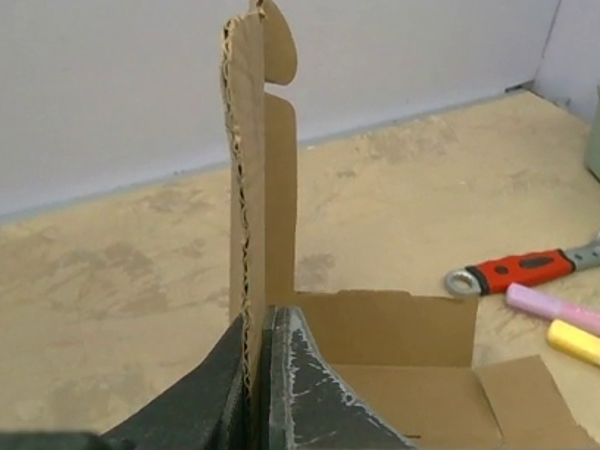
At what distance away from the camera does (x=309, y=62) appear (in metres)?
0.755

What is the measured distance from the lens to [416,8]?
2.627 feet

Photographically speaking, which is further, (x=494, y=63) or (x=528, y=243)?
(x=494, y=63)

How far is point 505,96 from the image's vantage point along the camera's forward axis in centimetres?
95.1

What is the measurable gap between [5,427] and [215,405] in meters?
0.405

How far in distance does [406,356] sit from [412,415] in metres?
0.051

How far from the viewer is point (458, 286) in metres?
0.588

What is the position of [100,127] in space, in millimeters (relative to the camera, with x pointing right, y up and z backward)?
(-206, 101, -652)

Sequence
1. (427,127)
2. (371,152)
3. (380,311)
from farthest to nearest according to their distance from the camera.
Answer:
1. (427,127)
2. (371,152)
3. (380,311)

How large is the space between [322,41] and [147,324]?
408 mm

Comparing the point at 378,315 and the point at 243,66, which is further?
the point at 378,315

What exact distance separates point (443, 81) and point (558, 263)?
38.9 cm

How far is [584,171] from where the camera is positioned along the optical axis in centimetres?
78.0

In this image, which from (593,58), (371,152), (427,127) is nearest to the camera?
(371,152)

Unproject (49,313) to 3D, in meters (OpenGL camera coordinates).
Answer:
(-0.205, -0.073, -0.517)

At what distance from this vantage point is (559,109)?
92.3 centimetres

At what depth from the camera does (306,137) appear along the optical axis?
818 millimetres

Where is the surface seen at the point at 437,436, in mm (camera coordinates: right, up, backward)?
(96, -146, -439)

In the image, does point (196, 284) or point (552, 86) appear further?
point (552, 86)

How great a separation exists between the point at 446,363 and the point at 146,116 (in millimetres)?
402

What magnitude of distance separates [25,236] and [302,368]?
548 mm

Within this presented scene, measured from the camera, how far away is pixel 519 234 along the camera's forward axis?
2.182 feet

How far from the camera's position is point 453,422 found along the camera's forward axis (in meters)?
0.448
